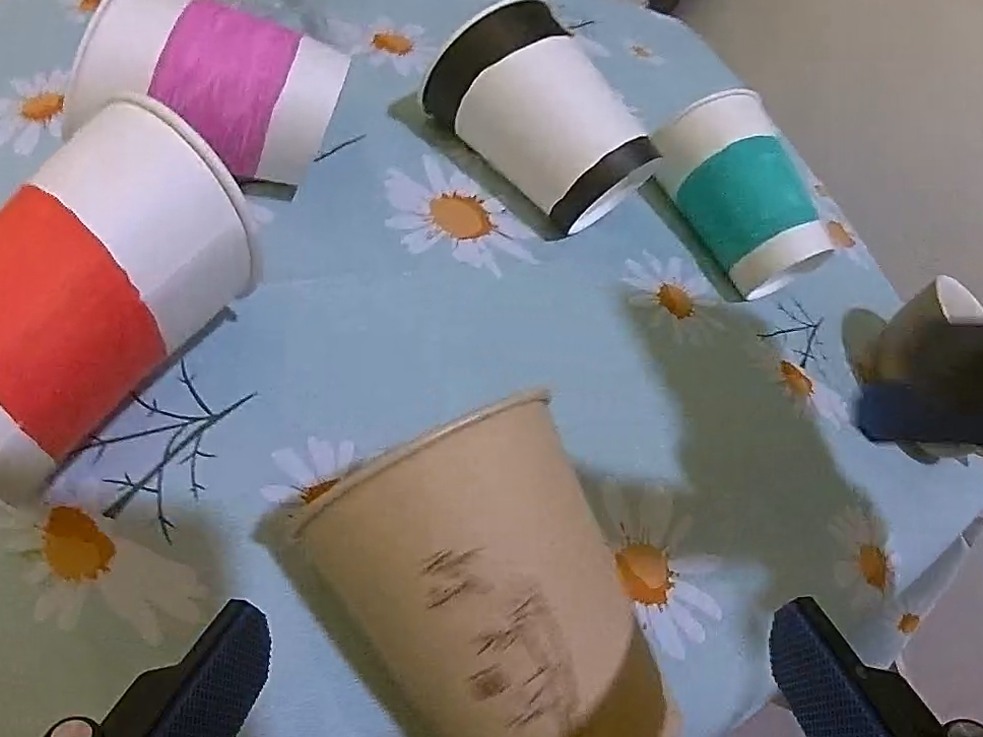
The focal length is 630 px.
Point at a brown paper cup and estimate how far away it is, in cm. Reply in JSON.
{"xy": [492, 616], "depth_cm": 12.5}
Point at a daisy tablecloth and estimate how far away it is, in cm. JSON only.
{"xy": [420, 322], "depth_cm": 21.6}
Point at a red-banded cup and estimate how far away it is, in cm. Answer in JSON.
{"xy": [65, 302], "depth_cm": 10.8}
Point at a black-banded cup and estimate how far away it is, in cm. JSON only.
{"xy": [542, 119], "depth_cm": 22.8}
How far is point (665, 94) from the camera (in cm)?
39.5
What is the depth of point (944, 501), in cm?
32.0
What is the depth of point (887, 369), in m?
0.32
